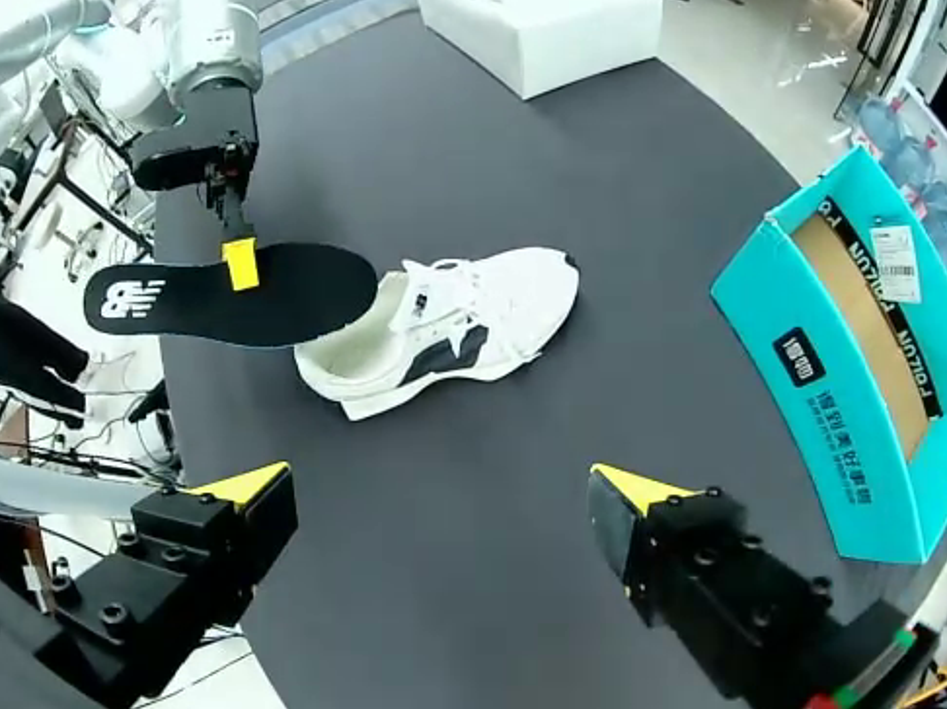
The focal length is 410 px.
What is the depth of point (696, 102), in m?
0.512
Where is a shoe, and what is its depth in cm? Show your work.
Pixel: (462, 322)
Edges: (296, 366), (580, 281)
Apparent span = sqrt((580 - 296)^2 + (366 - 281)^2) = 296 px
True span ≈ 28.4 cm
Distance = focal length * true span / apparent span = 410 * 28.4 / 296 = 39.3 cm
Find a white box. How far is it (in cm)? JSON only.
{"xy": [540, 8], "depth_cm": 44.2}
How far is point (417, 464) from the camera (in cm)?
40.0
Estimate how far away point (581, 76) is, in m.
0.557
